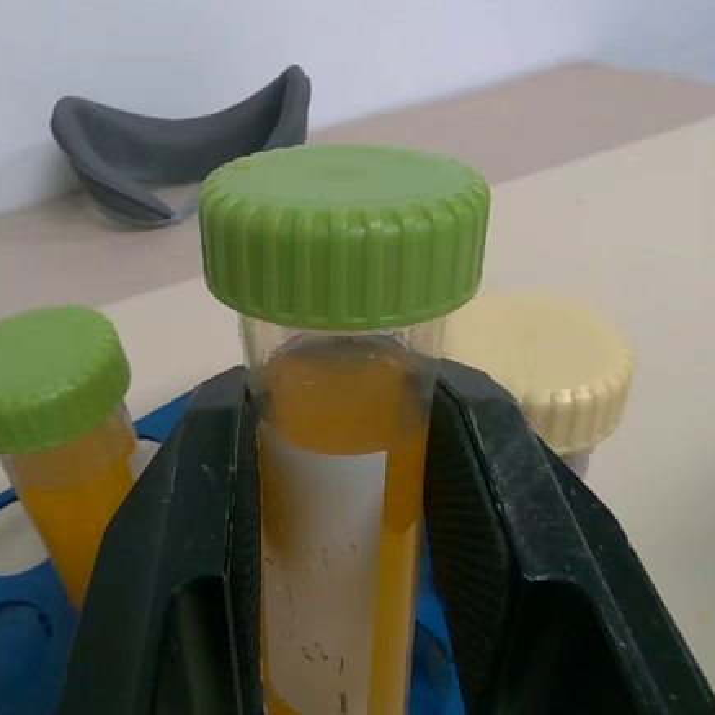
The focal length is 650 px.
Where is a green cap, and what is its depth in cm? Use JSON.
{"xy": [325, 237], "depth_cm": 6.4}
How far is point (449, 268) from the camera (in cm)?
6.8
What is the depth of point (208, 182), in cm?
7.8
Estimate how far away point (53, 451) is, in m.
0.123
